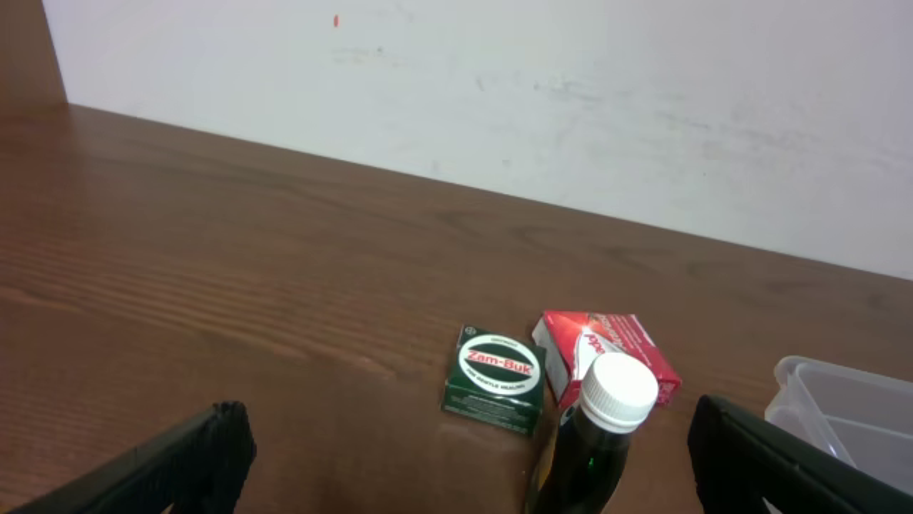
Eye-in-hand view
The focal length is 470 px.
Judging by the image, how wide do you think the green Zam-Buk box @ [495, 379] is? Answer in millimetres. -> 60 mm
